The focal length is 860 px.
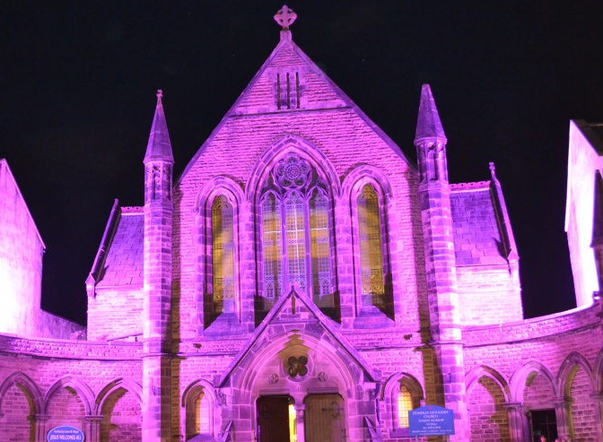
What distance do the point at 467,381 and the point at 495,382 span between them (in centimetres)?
91

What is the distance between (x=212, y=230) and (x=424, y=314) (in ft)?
26.8

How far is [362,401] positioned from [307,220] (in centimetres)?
698

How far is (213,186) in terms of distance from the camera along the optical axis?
31.0 metres

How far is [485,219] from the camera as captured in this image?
110 ft

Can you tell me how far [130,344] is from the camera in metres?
29.6

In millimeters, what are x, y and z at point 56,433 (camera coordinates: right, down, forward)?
(-7725, 6719, 26869)

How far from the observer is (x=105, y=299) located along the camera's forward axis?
33368 mm

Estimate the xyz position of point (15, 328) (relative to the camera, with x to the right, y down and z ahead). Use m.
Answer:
(-10.70, 4.03, 31.85)

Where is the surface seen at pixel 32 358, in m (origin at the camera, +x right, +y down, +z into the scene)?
(-8.87, 4.53, 28.07)

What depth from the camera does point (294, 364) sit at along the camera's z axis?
28.5m

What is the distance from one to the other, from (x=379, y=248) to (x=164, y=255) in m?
7.54

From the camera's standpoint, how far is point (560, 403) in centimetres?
2655

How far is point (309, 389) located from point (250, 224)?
6.19m

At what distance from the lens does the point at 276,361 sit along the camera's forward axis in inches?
1116

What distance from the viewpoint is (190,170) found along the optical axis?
31.2m

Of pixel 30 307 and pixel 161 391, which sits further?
pixel 30 307

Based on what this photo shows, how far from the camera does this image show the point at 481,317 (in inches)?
1236

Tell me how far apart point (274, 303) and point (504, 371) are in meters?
8.08

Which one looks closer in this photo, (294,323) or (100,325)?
(294,323)
